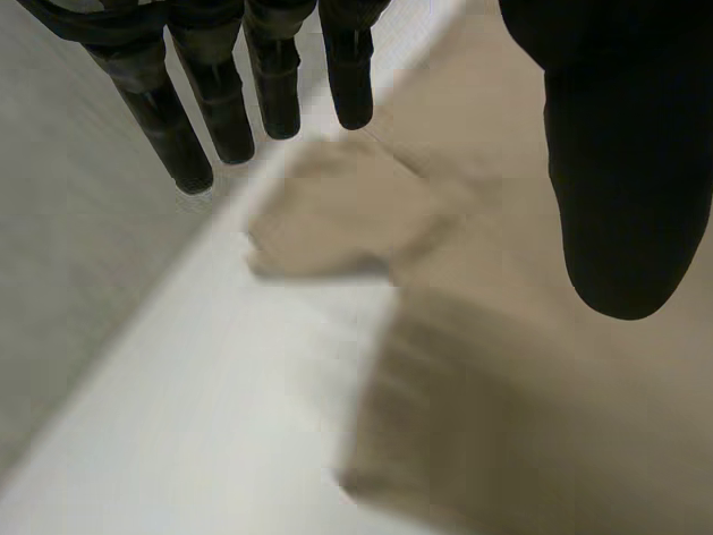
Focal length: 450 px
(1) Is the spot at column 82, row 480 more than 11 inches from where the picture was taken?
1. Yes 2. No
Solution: 1. Yes
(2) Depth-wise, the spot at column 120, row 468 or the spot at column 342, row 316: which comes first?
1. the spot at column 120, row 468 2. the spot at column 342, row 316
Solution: 2. the spot at column 342, row 316
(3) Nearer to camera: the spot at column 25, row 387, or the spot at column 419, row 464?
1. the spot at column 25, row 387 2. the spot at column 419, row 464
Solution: 2. the spot at column 419, row 464
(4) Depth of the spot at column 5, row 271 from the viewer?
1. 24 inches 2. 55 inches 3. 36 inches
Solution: 1. 24 inches
